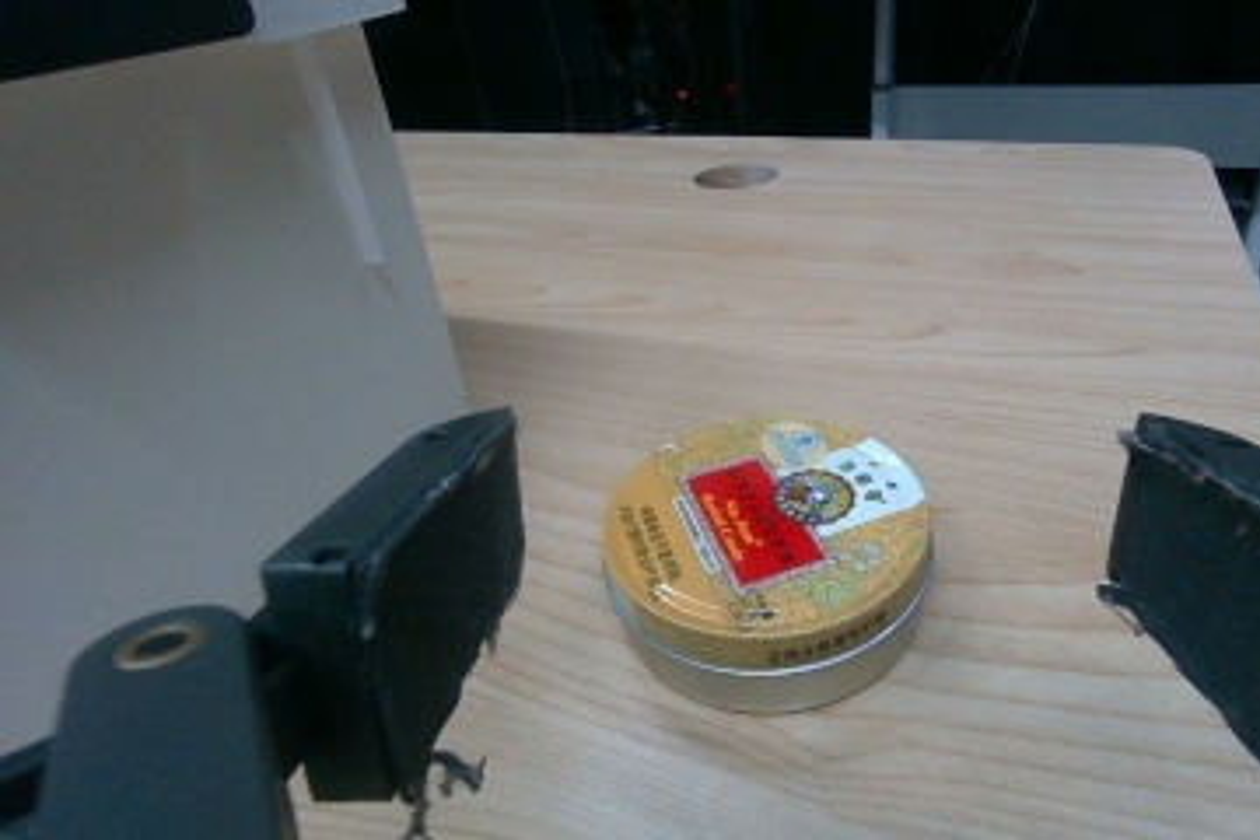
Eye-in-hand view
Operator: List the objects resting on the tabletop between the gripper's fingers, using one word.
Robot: Tin
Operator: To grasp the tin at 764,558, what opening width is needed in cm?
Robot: 6.5
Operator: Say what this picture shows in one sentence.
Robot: The picture shows an open gripper with a round, gold-lidded tin between its dark fingers on a wooden table.
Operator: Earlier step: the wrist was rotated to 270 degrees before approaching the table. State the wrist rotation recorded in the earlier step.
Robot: The wrist was rotated to 270 degrees.
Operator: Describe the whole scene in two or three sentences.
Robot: A round gold tin with a red and white label sits on a light wooden table between two dark gripper fingers. A large pale panel stands on the left, and the table has a round hole near its far edge. The background beyond the table is mostly dark, with small red lights.
